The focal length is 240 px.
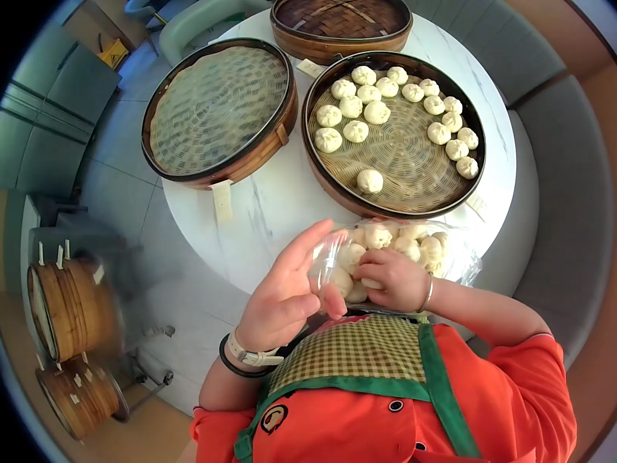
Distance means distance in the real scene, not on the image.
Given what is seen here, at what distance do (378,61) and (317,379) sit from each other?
632 millimetres

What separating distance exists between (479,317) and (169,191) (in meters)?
0.725

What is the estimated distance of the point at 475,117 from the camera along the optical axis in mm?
402

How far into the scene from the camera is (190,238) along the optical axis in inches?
21.78

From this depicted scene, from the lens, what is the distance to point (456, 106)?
417mm

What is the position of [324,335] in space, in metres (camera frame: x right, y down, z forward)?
(0.017, 0.128, 0.273)

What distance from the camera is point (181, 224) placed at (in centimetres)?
55.4

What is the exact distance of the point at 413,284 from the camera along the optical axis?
11.39 inches

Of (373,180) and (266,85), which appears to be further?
(266,85)

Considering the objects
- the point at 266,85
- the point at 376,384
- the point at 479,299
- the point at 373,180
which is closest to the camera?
the point at 376,384

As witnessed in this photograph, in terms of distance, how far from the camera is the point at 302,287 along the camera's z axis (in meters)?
0.227

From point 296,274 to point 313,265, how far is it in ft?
0.076

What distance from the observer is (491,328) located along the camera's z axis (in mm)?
237

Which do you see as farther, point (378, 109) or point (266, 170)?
point (266, 170)

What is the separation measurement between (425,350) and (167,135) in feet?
2.251

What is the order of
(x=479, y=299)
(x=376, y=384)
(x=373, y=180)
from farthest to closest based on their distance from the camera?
(x=373, y=180) → (x=479, y=299) → (x=376, y=384)

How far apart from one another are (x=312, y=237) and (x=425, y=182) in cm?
34.8

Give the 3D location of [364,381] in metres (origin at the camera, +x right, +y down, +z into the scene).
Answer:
(0.045, 0.129, 0.171)

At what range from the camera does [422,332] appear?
25.3cm

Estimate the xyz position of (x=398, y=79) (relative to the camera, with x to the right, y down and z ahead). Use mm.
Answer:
(196, -356, 437)

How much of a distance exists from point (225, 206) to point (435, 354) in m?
0.459

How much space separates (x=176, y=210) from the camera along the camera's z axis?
550 millimetres

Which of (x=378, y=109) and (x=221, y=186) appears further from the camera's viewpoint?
(x=221, y=186)
